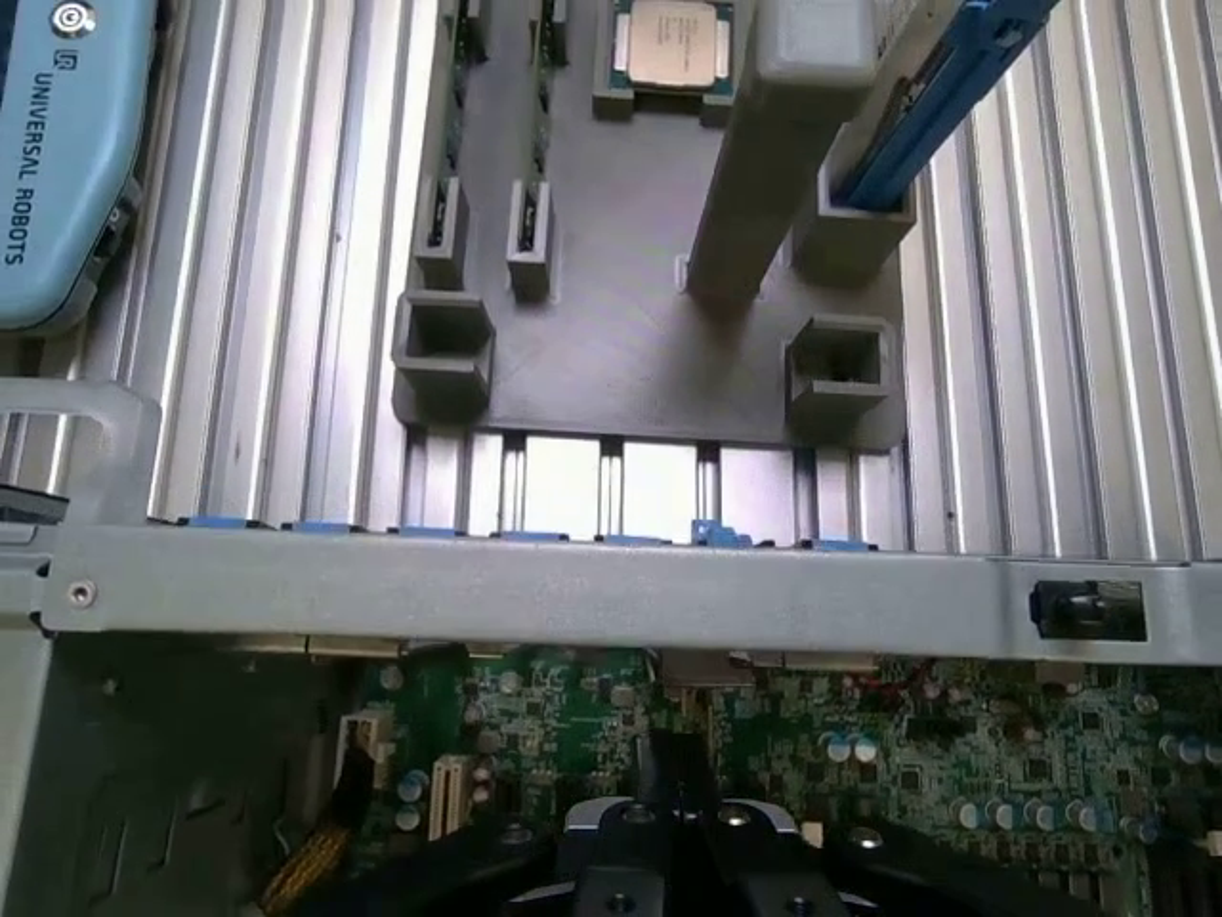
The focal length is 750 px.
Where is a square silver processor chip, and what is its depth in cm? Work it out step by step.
Position in the image: (673, 33)
Edges: (629, 44), (716, 44)
Span in the image = 716 - 629 = 87 px
Actual span ≈ 3.8 cm
Depth = focal length * actual span / span in the image = 750 * 3.8 / 87 = 32.8 cm
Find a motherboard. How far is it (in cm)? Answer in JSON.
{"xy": [1051, 768], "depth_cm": 26.3}
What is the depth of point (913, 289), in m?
0.327
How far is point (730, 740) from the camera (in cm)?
26.3
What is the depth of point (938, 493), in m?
0.306
